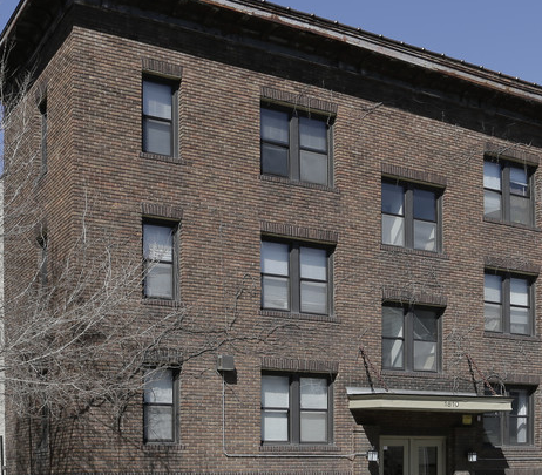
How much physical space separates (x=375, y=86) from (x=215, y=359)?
7.74 m

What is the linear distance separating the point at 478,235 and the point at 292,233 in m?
5.56

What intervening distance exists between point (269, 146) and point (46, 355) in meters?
7.25

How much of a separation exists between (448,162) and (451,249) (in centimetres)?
215

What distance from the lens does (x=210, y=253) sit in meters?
21.8

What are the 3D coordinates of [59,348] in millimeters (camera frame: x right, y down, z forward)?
(-3876, 2045, 19402)

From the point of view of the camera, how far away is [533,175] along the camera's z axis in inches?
1078

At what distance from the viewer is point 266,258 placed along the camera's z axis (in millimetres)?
22819

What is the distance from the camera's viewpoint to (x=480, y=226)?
85.0ft

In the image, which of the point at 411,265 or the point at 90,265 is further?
the point at 411,265

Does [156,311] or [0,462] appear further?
[0,462]

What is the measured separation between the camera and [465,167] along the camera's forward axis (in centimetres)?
2585

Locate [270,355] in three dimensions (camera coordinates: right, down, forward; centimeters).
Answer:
(-1, 252, 2225)

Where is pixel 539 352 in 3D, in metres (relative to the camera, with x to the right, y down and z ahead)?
(6.88, 2.95, 26.48)

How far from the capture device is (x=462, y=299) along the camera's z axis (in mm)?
25276

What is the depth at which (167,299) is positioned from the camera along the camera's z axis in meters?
21.3

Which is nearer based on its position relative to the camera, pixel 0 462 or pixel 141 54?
pixel 141 54

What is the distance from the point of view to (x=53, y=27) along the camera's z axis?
2226 centimetres

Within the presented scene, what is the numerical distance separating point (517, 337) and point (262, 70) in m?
9.47

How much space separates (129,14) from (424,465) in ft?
40.3

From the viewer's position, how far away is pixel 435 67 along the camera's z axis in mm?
25126
